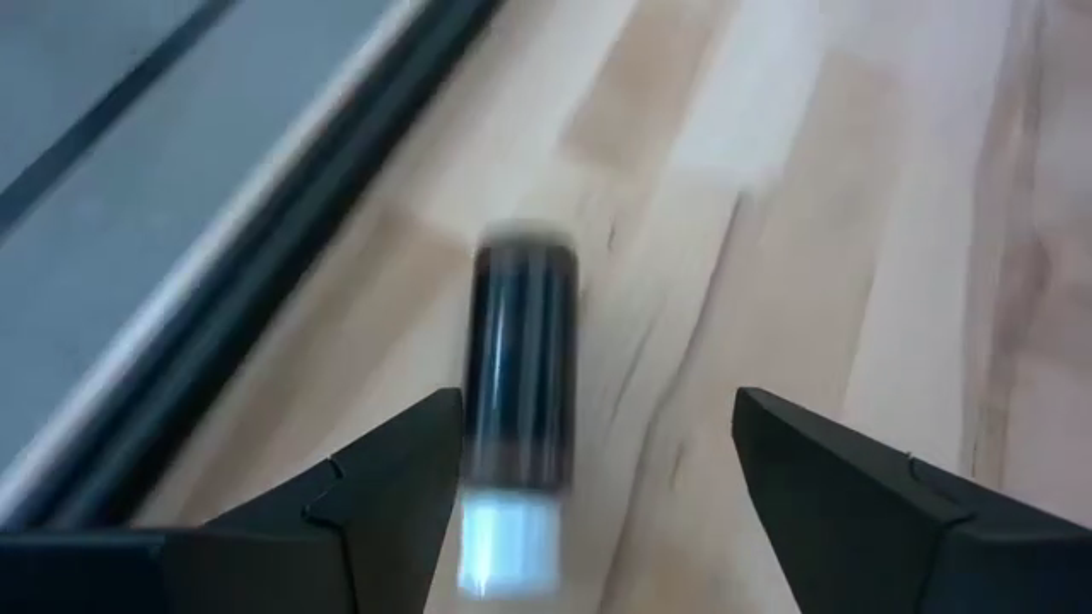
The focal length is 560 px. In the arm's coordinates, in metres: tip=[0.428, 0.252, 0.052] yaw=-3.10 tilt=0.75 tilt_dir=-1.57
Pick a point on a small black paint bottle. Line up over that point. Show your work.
Small black paint bottle: at (516, 384)
Going straight down, the gripper lands at: (582, 446)
Offset right in the image ≈ -0.018 m
Offset up in the image ≈ 0.015 m
Image right, in the arm's axes = (cos(yaw), sin(yaw)) = (cos(-3.10), sin(-3.10)) = (-0.999, -0.042)
Image up, in the arm's axes = (-sin(yaw), cos(yaw)) = (0.042, -0.999)
Move = offset right × image right + offset up × image up = -0.018 × (-0.999, -0.042) + 0.015 × (0.042, -0.999) = (0.019, -0.014) m
Goal = tip + move = (0.428, 0.252) + (0.019, -0.014) = (0.447, 0.238) m
Length of the move = √(0.019² + (-0.014)²) = 0.024 m
Lined up before moving (within 0.02 m)? 0.024 ≥ 0.02, so no
